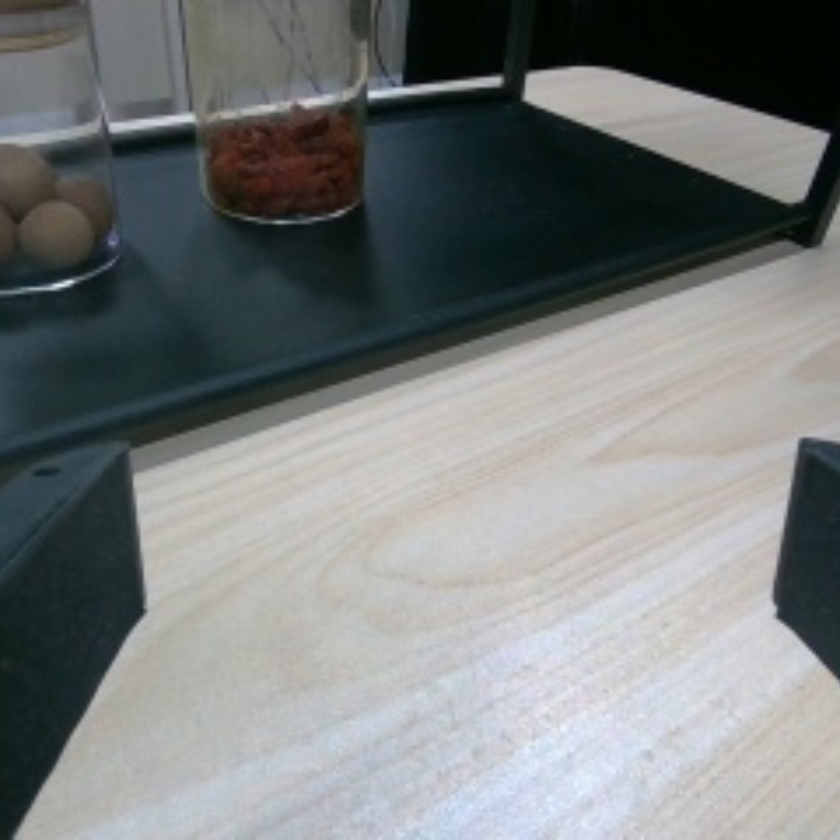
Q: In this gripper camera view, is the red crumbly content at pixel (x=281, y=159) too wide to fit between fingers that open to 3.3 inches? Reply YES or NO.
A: NO
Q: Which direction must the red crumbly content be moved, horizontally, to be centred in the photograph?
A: right
